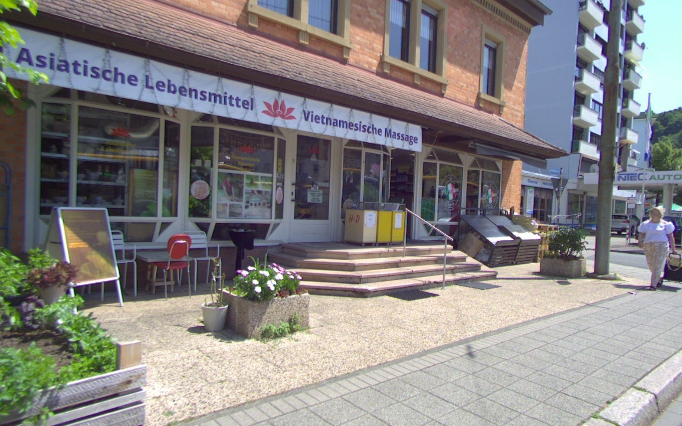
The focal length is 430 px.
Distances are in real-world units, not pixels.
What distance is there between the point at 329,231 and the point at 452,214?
5013 mm

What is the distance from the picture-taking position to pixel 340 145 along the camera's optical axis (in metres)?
8.95

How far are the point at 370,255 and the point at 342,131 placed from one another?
2204mm

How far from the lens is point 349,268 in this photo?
7.18 meters

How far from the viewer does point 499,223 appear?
39.0ft

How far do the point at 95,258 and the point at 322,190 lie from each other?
15.3 ft

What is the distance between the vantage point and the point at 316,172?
32.1ft

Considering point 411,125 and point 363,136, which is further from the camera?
point 411,125

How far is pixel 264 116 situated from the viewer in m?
6.16

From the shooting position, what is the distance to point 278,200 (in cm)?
796

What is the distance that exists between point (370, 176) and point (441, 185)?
4406 millimetres

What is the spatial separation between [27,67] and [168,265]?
3153 millimetres

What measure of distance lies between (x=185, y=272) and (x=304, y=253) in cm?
199

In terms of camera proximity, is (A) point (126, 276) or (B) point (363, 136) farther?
(B) point (363, 136)

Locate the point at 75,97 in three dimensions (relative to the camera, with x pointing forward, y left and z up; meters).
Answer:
(6.10, 3.74, 1.56)

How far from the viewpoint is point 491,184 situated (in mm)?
13621

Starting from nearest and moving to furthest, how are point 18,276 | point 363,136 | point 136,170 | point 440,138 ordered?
point 18,276 < point 136,170 < point 363,136 < point 440,138

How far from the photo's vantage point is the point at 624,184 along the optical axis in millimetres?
36894

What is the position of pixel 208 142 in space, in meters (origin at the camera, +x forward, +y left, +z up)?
(11.85, 3.63, 1.86)

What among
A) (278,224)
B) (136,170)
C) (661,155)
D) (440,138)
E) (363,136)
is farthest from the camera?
(661,155)

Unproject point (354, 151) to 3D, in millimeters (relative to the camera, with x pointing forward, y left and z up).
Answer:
(9129, -283, 1250)

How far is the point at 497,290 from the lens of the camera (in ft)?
24.4

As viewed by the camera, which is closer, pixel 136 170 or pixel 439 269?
pixel 136 170
